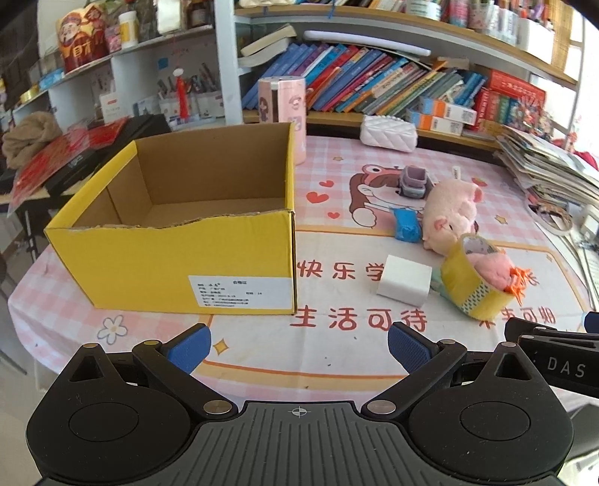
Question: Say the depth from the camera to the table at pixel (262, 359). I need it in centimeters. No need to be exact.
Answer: 23

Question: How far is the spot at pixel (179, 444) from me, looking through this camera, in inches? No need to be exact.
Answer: 2

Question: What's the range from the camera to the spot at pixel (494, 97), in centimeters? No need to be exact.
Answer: 55

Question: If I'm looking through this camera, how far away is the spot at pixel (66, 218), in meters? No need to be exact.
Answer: 0.20

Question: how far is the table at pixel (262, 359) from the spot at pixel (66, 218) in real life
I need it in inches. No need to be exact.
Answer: 9

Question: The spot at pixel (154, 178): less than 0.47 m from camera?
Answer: yep

